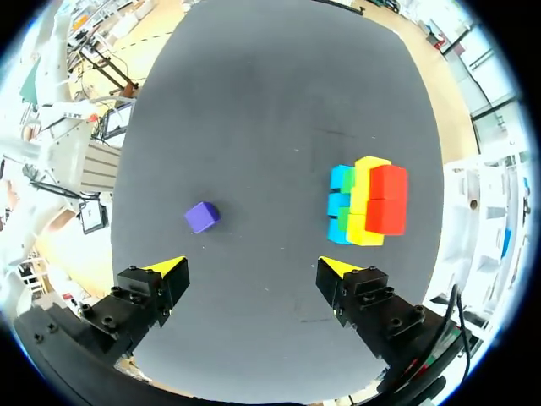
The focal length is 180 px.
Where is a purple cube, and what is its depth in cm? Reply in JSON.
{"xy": [201, 216], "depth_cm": 20.8}
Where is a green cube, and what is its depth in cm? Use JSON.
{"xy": [344, 211], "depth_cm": 19.5}
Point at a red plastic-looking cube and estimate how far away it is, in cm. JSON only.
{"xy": [387, 178], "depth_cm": 12.6}
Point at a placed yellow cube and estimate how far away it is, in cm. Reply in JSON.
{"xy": [357, 236], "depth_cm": 15.9}
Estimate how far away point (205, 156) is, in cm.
24.3
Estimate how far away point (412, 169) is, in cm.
23.0
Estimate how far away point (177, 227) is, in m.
0.240
